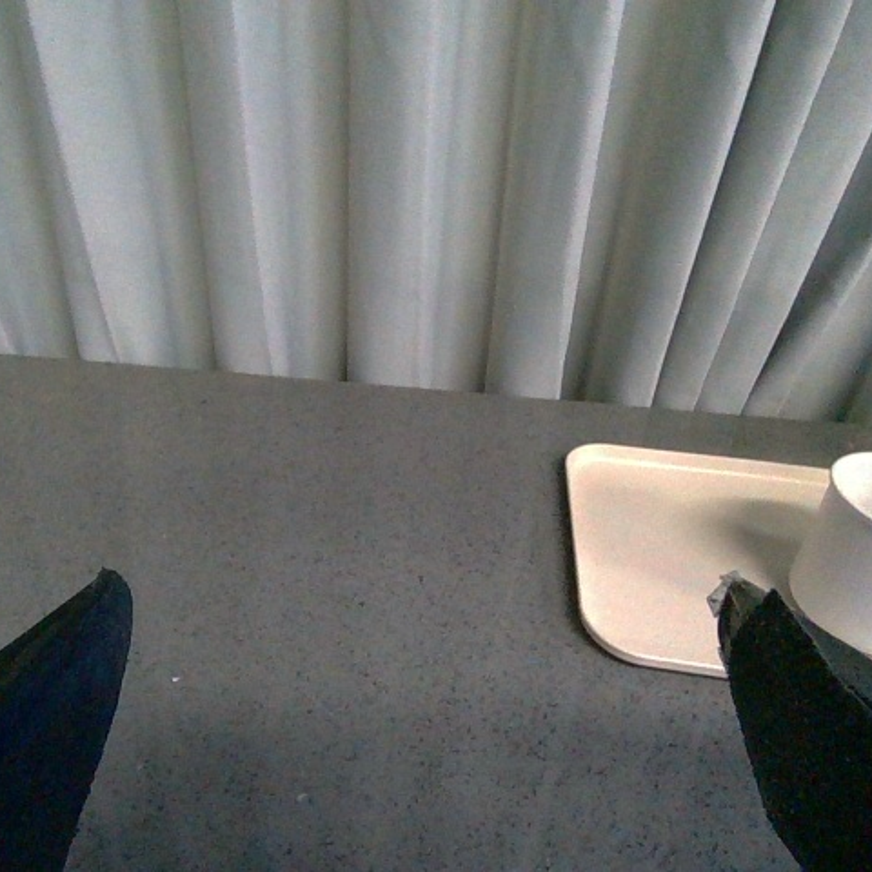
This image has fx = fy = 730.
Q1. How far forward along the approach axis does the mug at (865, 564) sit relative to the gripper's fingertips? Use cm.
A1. 21.0 cm from the fingertips.

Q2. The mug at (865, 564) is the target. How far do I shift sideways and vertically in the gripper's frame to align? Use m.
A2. You'd move 0.253 m right and 0.166 m down.

